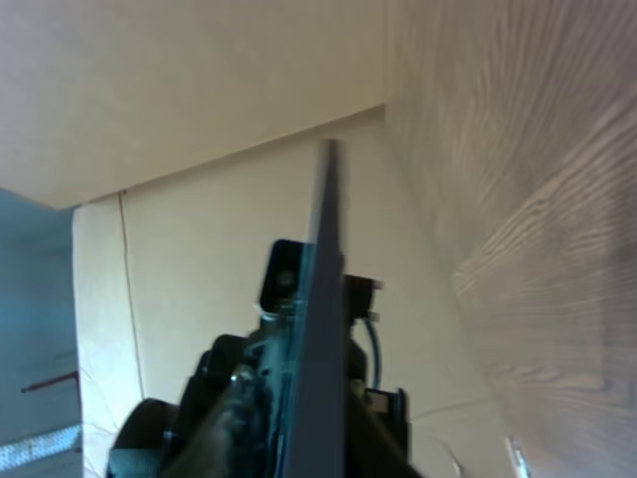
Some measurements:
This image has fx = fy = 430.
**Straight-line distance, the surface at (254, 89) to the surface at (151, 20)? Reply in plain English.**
About 218 millimetres apart.

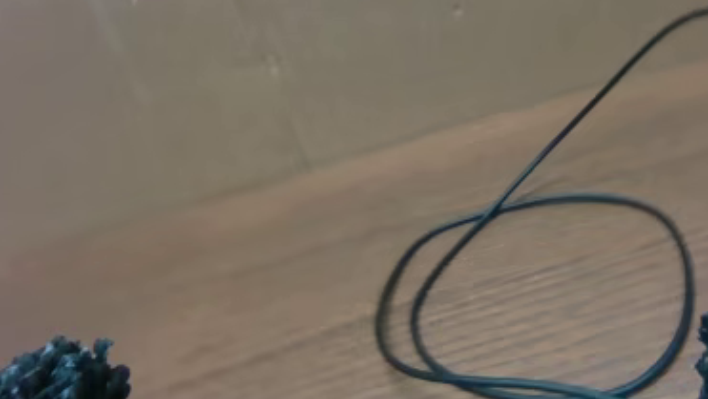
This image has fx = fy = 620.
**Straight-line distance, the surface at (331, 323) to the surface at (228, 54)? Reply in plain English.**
About 316 millimetres apart.

